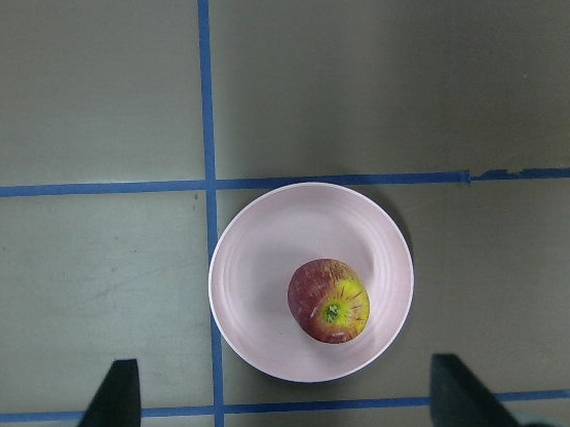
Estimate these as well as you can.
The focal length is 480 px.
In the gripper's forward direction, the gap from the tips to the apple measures 24.6 centimeters.
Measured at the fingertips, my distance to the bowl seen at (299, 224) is 31.3 centimeters.
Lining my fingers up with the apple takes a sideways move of 5.9 centimeters right.
